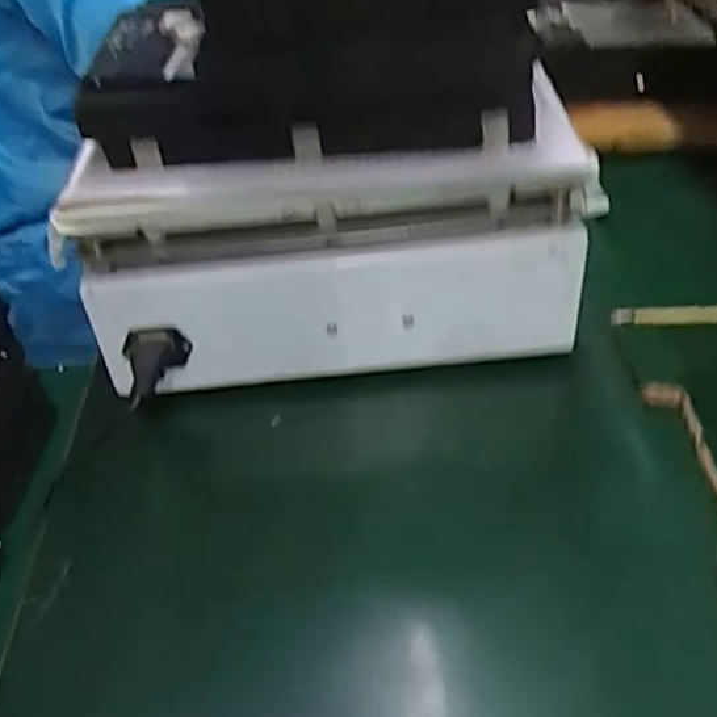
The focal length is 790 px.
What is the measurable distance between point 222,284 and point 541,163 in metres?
0.19

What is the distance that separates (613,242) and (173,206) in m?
0.44

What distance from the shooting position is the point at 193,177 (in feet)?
1.45

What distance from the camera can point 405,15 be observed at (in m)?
0.38

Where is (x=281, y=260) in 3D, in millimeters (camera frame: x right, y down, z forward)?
(-45, -57, 465)

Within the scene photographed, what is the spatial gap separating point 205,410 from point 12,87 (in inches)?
21.55

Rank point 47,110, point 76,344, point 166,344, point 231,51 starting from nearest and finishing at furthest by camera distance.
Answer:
point 231,51, point 166,344, point 47,110, point 76,344

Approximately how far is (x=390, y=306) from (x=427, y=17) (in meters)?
0.17

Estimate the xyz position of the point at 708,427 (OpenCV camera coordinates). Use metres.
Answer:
(0.204, 0.040, 0.464)

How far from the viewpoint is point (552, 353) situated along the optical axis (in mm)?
518

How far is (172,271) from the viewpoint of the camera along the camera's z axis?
18.29 inches

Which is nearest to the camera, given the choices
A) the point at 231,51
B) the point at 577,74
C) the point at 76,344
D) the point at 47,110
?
the point at 231,51

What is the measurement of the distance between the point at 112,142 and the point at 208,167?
56 mm

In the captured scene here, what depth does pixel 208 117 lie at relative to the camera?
436mm

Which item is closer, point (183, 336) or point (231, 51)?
point (231, 51)

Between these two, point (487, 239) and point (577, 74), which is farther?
point (577, 74)

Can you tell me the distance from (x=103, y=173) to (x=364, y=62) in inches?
6.52

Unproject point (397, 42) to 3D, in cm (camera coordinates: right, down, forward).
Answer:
(1.9, -15.4, 39.1)

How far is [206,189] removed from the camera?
43.3 centimetres

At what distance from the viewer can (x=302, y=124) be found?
1.452ft

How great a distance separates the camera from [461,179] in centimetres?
43.5

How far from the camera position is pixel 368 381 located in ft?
1.72

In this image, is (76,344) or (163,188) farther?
(76,344)
